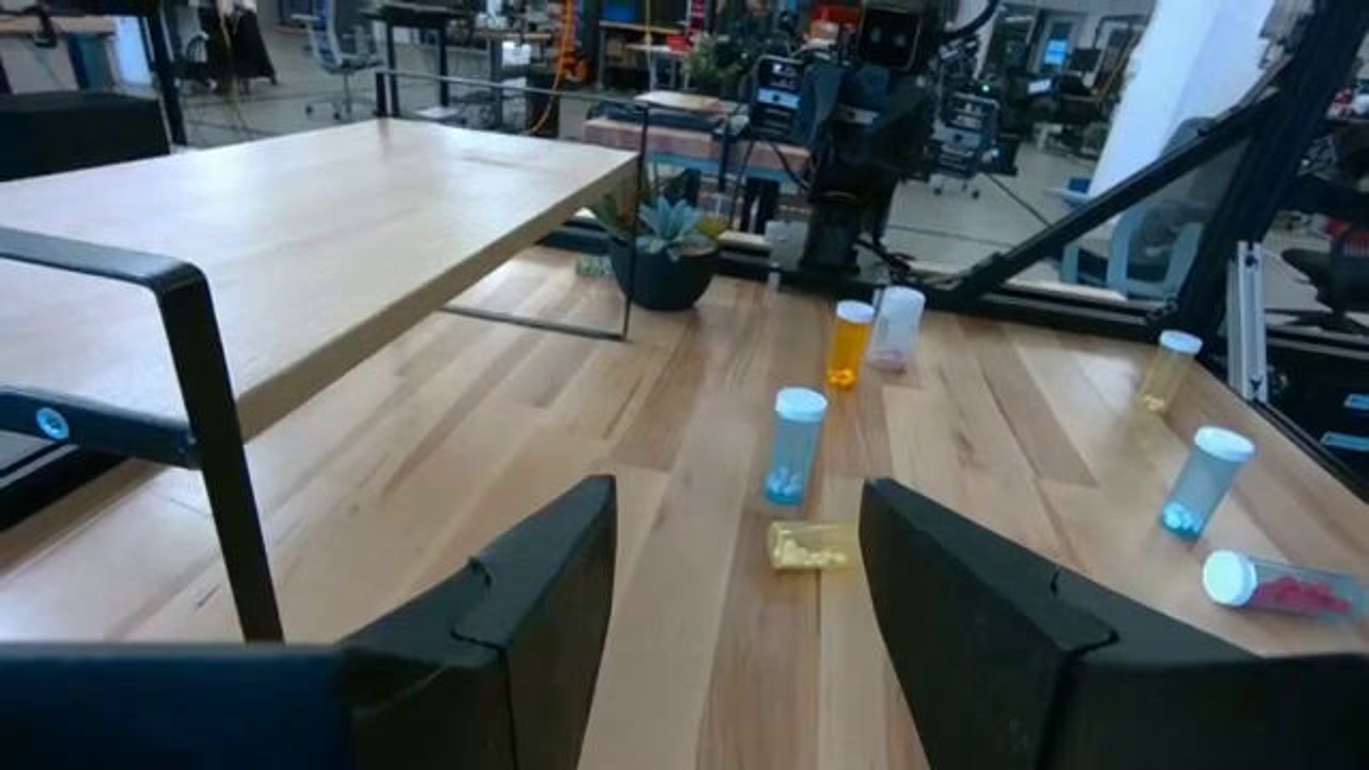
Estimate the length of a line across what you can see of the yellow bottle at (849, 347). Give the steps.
True size ≈ 6.5 cm
Endpoints: (844, 385), (856, 302)
Apparent size = √((856 − 844)² + (385 − 302)²) = 84 px
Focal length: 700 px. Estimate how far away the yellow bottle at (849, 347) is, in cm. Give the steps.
Distance = focal length × true size / apparent size = 700 × 6.5 / 84 = 54.2 cm
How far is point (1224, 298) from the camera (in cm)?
66.1
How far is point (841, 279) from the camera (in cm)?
71.2
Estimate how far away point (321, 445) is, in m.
0.393
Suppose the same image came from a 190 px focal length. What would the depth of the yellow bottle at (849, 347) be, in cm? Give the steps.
Distance = focal length × true size / apparent size = 190 × 6.5 / 84 = 14.7 cm
